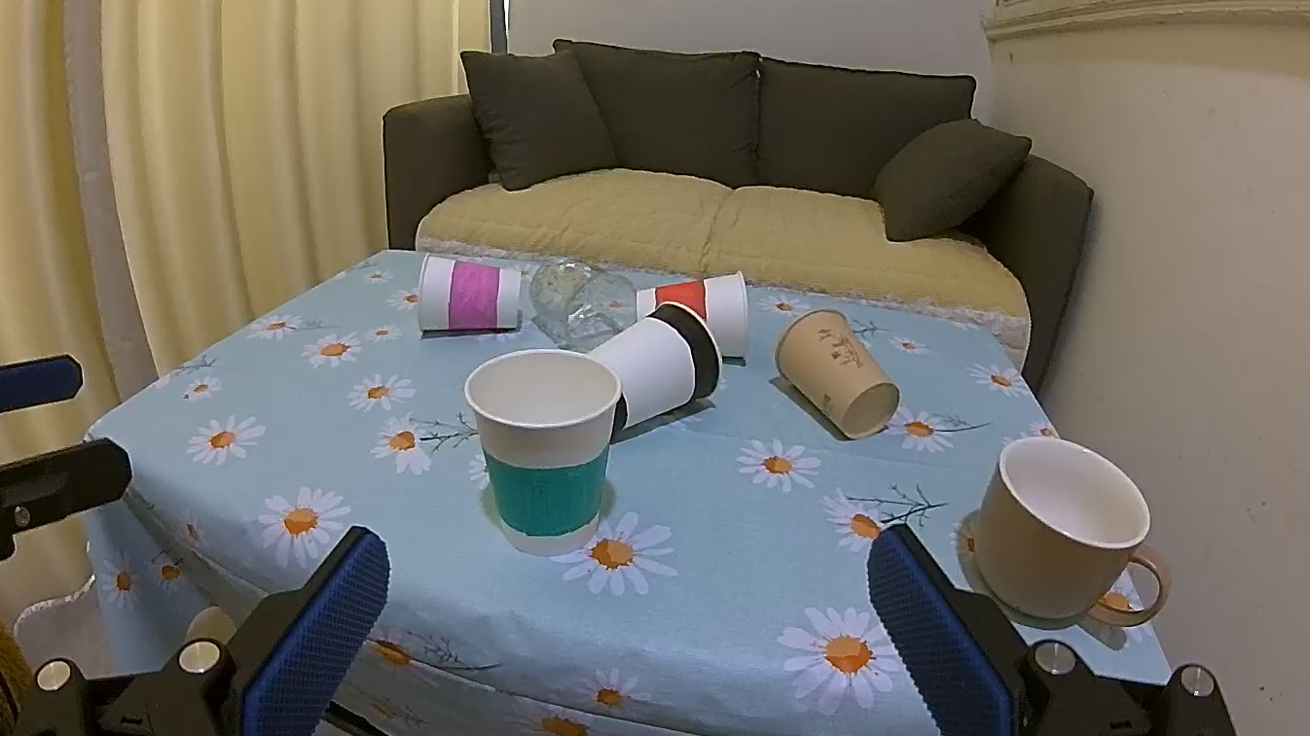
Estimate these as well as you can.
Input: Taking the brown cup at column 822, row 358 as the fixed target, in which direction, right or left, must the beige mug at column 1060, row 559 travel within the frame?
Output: Left
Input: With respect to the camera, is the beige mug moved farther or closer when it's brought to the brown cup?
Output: Farther
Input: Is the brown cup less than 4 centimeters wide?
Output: No
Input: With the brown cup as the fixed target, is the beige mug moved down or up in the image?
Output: Up
